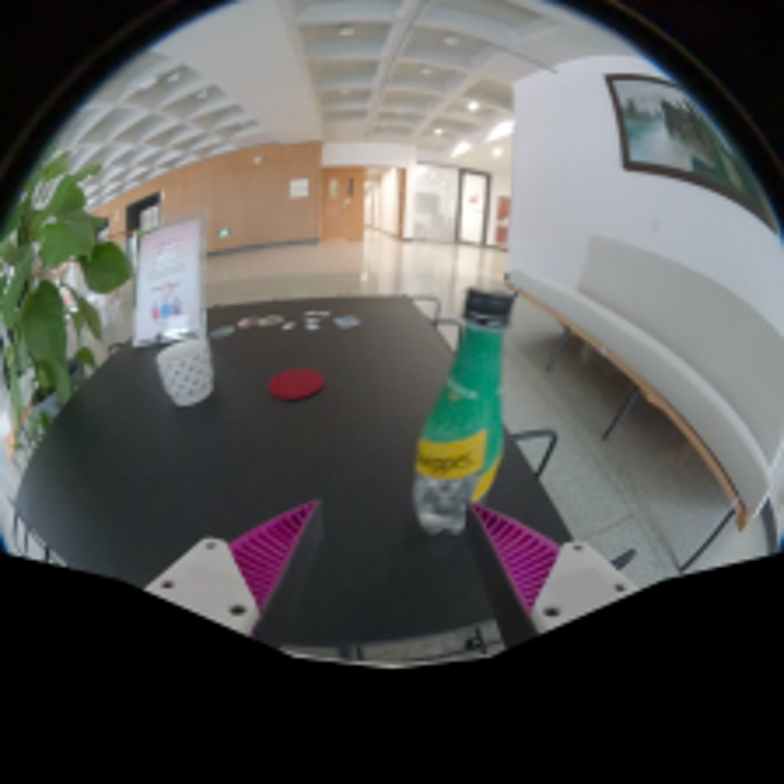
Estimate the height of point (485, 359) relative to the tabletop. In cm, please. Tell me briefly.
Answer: Relative to the tabletop, the height of point (485, 359) is 17.0 cm.
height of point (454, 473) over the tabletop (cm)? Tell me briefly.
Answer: Relative to the tabletop, the height of point (454, 473) is 8.9 cm.
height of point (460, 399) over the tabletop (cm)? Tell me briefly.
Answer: Relative to the tabletop, the height of point (460, 399) is 14.2 cm.
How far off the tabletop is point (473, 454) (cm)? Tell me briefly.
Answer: Point (473, 454) is 10.6 cm above the tabletop.
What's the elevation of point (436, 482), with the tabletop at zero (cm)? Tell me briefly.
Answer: Measured up from the tabletop, point (436, 482) is at 7.6 cm.
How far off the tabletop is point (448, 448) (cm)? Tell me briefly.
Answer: Measured up from the tabletop, point (448, 448) is at 10.8 cm.
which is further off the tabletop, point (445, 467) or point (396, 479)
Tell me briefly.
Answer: Of point (445, 467) and point (396, 479), point (445, 467) is higher.
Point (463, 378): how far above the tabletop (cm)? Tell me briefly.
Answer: Point (463, 378) is 15.6 cm above the tabletop.
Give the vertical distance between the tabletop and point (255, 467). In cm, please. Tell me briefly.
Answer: Measured up from the tabletop, point (255, 467) is at 0.0 cm.
